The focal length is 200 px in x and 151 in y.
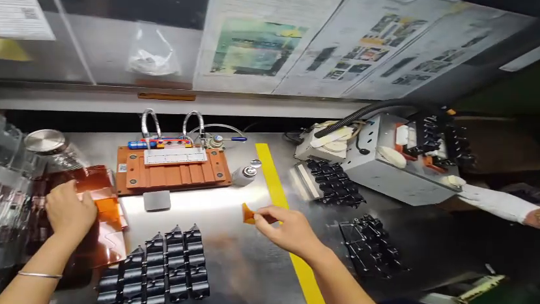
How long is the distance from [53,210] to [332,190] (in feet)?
2.359

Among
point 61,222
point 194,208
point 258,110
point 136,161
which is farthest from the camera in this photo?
point 258,110

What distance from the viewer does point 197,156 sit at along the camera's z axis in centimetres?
52.9

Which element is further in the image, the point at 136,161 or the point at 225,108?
the point at 225,108

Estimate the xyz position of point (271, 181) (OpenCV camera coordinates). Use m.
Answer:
(0.001, 0.130, 0.701)

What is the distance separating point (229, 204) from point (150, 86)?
473 millimetres

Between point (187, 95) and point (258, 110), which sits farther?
point (258, 110)

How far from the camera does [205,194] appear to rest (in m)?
0.607

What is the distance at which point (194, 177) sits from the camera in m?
0.520

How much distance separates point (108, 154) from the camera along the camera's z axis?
0.507 m

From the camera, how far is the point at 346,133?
2.646 ft

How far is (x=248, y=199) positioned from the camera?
64.6 cm

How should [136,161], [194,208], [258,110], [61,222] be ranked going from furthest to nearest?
[258,110], [194,208], [136,161], [61,222]

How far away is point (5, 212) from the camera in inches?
10.65

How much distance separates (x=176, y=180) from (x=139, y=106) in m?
0.276

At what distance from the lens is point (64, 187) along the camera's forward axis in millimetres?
300

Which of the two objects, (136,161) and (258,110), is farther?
(258,110)

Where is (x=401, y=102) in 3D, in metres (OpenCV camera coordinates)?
(0.395, -0.206, 0.801)

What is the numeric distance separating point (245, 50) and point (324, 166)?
0.526 meters

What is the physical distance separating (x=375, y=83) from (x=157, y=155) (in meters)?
0.633

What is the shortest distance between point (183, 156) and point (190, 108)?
17.7cm

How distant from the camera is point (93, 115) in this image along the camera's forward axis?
114.4 centimetres

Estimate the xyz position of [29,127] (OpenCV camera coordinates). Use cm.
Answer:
(-187.0, -26.5, 116.6)
